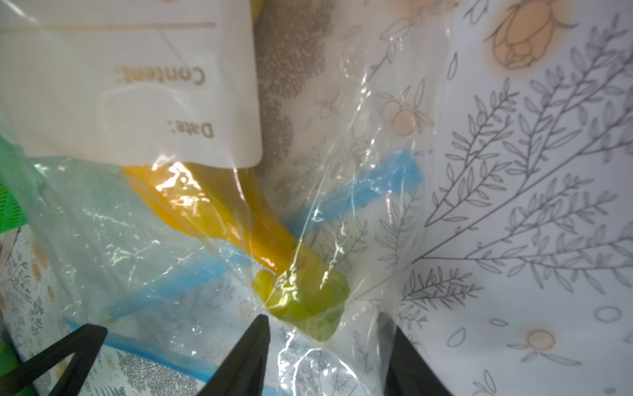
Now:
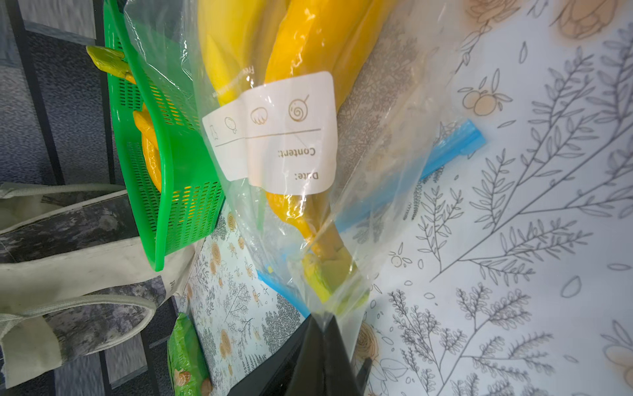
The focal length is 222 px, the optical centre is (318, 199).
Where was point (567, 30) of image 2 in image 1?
[499, 53]
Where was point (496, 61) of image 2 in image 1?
[423, 68]
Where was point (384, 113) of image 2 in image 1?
[285, 100]
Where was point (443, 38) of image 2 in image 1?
[368, 15]
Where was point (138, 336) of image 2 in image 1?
out of view
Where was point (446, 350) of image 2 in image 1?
[335, 390]
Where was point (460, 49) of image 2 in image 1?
[385, 38]
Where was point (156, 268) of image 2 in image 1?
out of view
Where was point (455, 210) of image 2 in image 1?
[358, 243]
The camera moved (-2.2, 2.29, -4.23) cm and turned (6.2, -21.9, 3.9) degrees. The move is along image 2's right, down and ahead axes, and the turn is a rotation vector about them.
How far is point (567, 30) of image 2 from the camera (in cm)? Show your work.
Match in image 1: (499, 53)
Lens distortion: small, but non-square pixels can throw off triangulation
Depth by eye ≈ 9.7 cm
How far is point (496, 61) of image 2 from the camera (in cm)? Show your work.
Match in image 1: (423, 68)
Lens distortion: small, but non-square pixels can throw off triangulation
Depth by eye ≈ 11.4 cm
